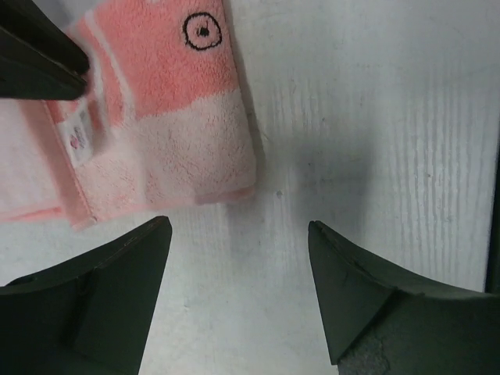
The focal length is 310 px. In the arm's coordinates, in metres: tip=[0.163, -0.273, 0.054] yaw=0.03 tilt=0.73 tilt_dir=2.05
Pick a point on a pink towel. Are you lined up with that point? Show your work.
Pink towel: pixel (155, 138)
Where the gripper would land, going straight down: (266, 203)
Gap right in the image ≈ -0.069 m
Gap up in the image ≈ 0.039 m
Image right, in the arm's axes = (cos(yaw), sin(yaw)) = (cos(0.03), sin(0.03)) = (1.000, 0.030)
Image up, in the arm's axes = (-sin(yaw), cos(yaw)) = (-0.030, 1.000)
Move = gap right × image right + gap up × image up = -0.069 × (1.000, 0.030) + 0.039 × (-0.030, 1.000) = (-0.070, 0.037) m
Target = tip + move = (0.163, -0.273) + (-0.070, 0.037) = (0.093, -0.236) m
Length of the move = √((-0.070)² + 0.037²) = 0.079 m
Lined up (within 0.02 m)? 0.079 ≥ 0.02, so no
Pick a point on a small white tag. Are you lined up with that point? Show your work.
Small white tag: pixel (75, 130)
Where the gripper would land, going straight down: (266, 203)
Gap right in the image ≈ -0.132 m
Gap up in the image ≈ 0.043 m
Image right, in the arm's axes = (cos(yaw), sin(yaw)) = (cos(0.03), sin(0.03)) = (1.000, 0.030)
Image up, in the arm's axes = (-sin(yaw), cos(yaw)) = (-0.030, 1.000)
Move = gap right × image right + gap up × image up = -0.132 × (1.000, 0.030) + 0.043 × (-0.030, 1.000) = (-0.133, 0.039) m
Target = tip + move = (0.163, -0.273) + (-0.133, 0.039) = (0.030, -0.234) m
Length of the move = √((-0.133)² + 0.039²) = 0.139 m
Lined up (within 0.02 m)? 0.139 ≥ 0.02, so no
